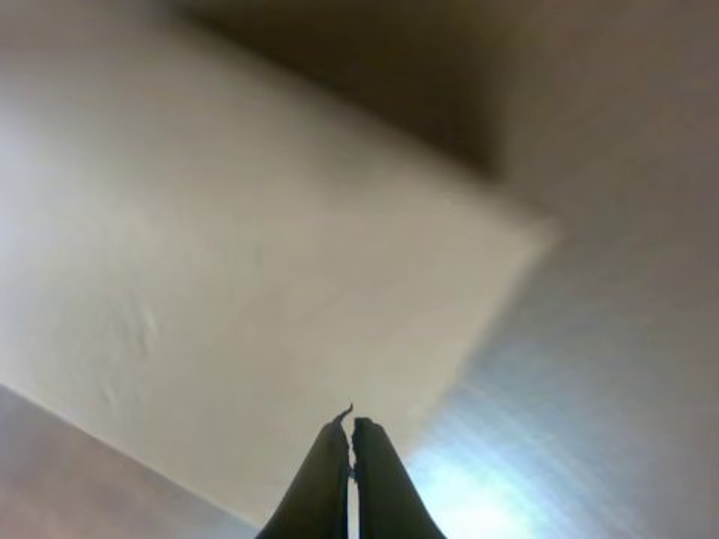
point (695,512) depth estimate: 252 millimeters
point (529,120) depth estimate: 219 millimeters
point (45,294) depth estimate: 277 millimeters
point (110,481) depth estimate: 306 millimeters
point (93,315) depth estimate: 276 millimeters
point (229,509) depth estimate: 297 millimeters
